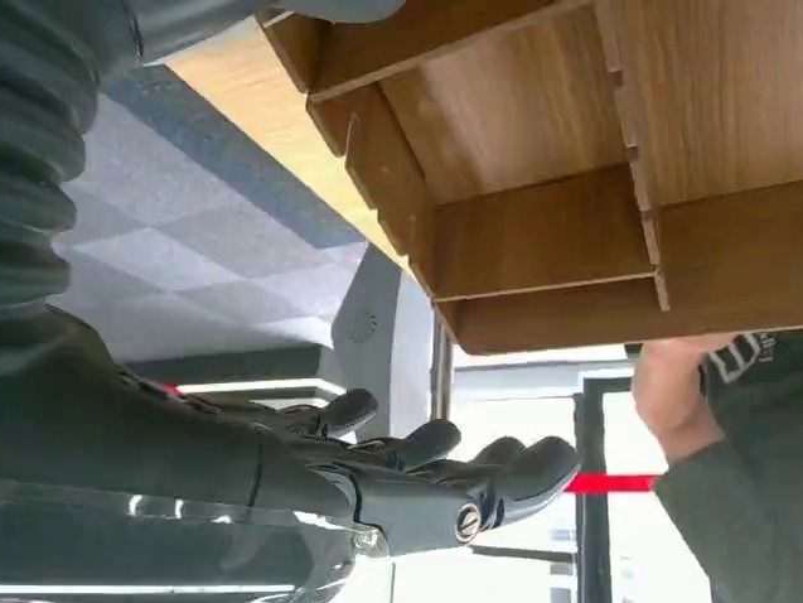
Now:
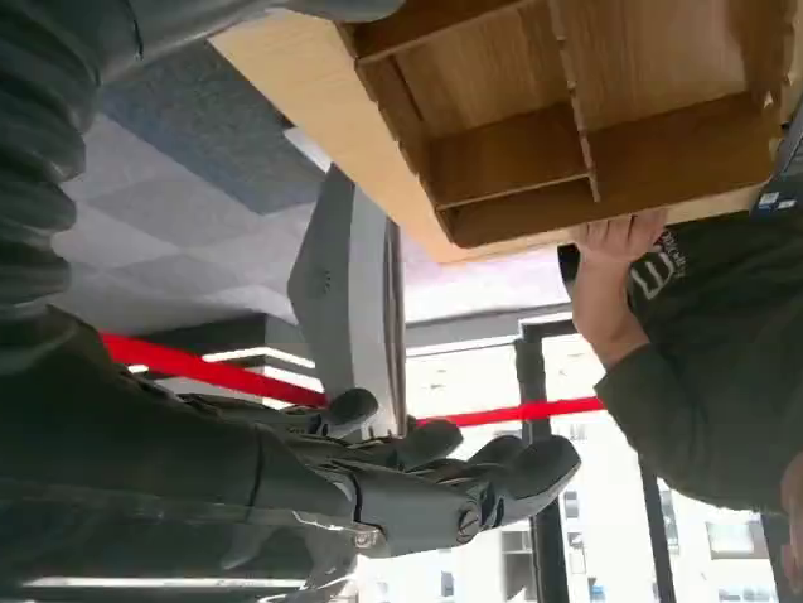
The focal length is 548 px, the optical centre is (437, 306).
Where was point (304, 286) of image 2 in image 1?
[348, 328]
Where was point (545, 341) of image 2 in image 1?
[606, 396]
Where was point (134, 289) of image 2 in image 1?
[196, 312]
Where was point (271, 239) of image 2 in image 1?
[329, 273]
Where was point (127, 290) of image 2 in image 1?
[190, 313]
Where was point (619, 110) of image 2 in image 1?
[707, 178]
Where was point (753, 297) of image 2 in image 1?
out of view
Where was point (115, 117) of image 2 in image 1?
[182, 148]
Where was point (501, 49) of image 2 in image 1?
[532, 86]
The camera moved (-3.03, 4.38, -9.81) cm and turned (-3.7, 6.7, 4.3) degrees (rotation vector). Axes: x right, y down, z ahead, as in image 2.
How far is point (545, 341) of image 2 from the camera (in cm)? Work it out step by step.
In image 1: (606, 396)
Lens distortion: small
With the camera's turn undone = (606, 396) rotated by (3.7, -6.7, -4.3) degrees = (542, 348)
Shift in y = 348 - 341 = 7 px, too small to triangulate
Depth ≈ 361.7 cm
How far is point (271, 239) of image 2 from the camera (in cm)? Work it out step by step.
In image 1: (329, 273)
Lens distortion: small
With the camera's turn undone = (329, 273) rotated by (3.7, -6.7, -4.3) degrees = (256, 247)
Shift in x = 256 - 271 = -15 px
Pixels from centre = 256 - 437 = -181 px
Depth = (focal length * move right - pixels from centre * move ahead) / shift = (548 * (-3.03) - (-181) * (-9.81)) / (-15) = (-1660.44 - 1775.61) / (-15) = -3436.05 / (-15) = 229.1 cm
